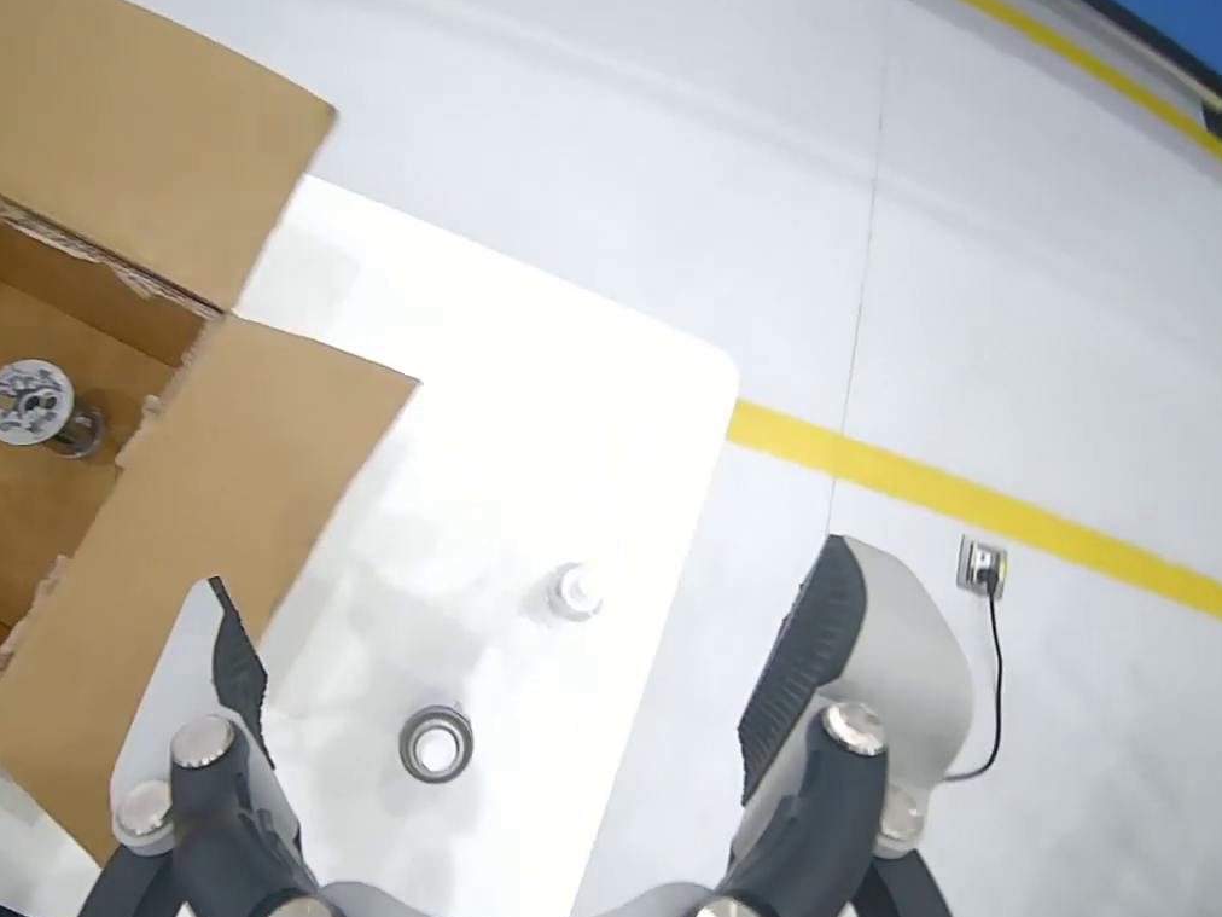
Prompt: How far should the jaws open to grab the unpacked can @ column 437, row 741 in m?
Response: 0.051 m

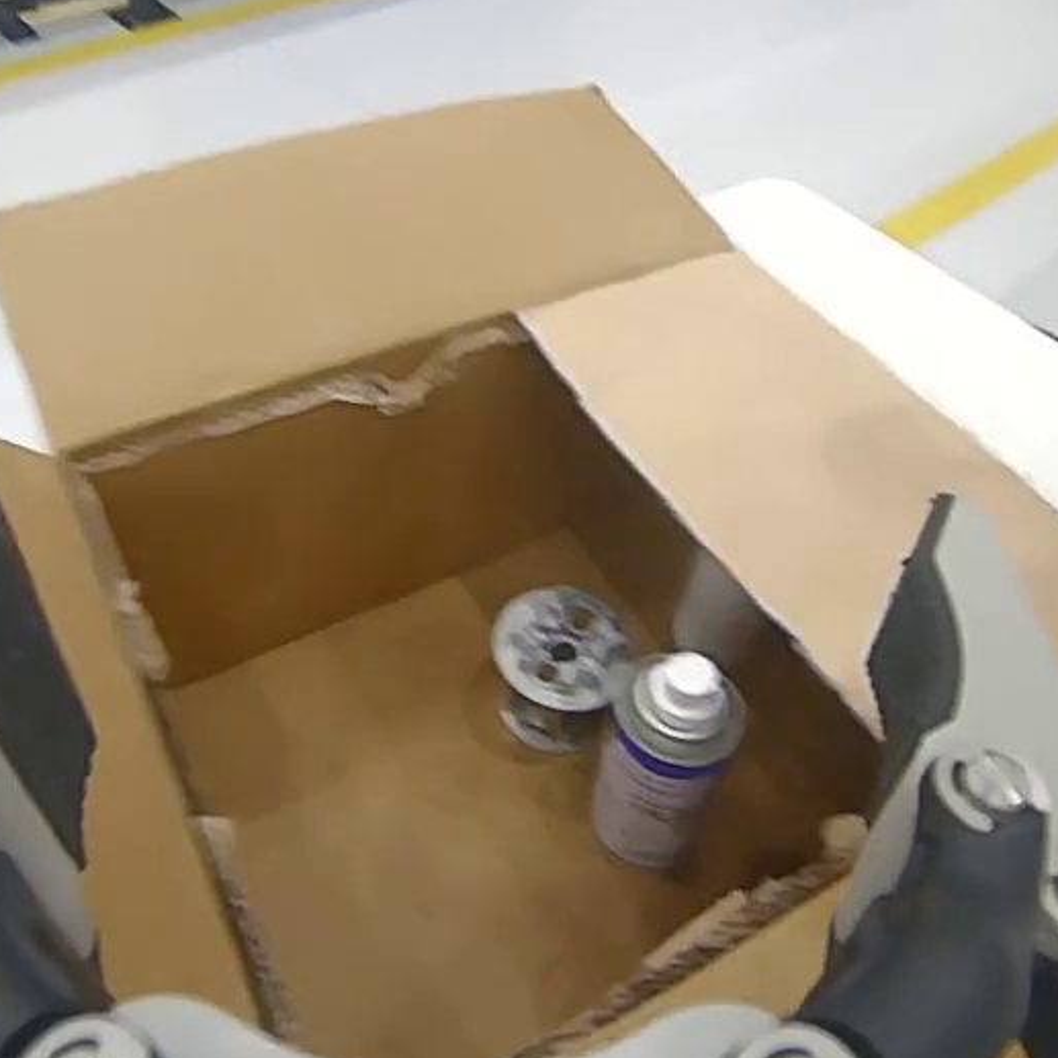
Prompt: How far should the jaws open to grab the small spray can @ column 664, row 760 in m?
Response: 0.043 m

